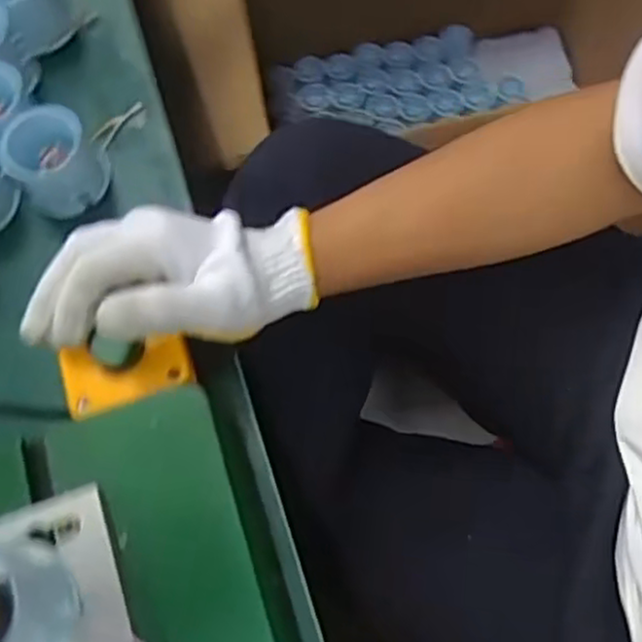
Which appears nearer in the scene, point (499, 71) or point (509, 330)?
point (509, 330)

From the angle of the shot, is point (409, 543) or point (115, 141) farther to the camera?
point (409, 543)

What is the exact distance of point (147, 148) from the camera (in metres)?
0.524

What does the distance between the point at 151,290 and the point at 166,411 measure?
0.210 ft

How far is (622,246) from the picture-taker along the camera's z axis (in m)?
0.518

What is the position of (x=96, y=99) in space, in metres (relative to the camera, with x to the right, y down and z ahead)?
(-0.166, -0.164, 0.536)

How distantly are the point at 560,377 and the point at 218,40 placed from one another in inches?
27.57

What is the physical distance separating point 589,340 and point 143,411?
1.115 ft

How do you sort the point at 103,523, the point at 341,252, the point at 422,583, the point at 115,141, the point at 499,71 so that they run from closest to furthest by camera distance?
1. the point at 103,523
2. the point at 341,252
3. the point at 115,141
4. the point at 422,583
5. the point at 499,71

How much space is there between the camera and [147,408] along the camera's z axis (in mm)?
380

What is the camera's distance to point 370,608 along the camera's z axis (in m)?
0.580

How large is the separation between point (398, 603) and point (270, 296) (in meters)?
0.293

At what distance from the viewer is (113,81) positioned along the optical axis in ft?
1.772

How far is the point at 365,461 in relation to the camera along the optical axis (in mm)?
602

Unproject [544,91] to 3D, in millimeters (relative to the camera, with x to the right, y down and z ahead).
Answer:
(419, -431, 1329)

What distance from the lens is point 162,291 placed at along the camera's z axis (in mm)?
382

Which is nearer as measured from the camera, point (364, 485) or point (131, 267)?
point (131, 267)

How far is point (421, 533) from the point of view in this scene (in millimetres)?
582

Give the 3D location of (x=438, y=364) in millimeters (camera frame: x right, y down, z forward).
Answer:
(92, 34, 564)

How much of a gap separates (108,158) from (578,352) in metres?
0.377

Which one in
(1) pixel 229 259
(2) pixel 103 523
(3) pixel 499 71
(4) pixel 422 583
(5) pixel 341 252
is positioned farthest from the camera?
(3) pixel 499 71

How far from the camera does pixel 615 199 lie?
0.440 metres

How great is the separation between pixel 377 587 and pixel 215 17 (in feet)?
2.526
